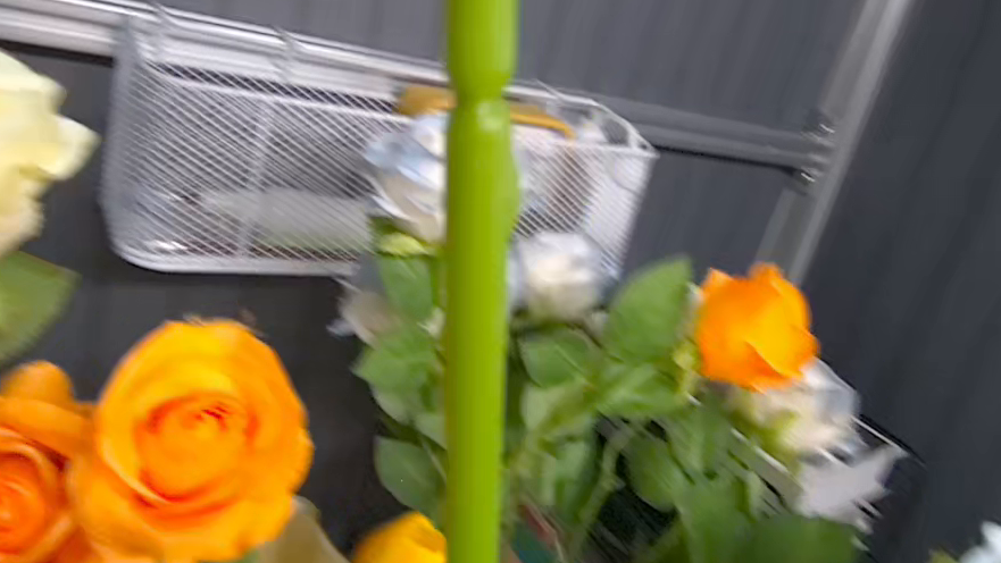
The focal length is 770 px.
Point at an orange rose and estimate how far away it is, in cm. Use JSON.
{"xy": [194, 468], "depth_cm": 22.4}
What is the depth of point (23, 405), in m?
0.223
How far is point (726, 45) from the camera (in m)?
0.752
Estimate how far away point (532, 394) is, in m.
0.402
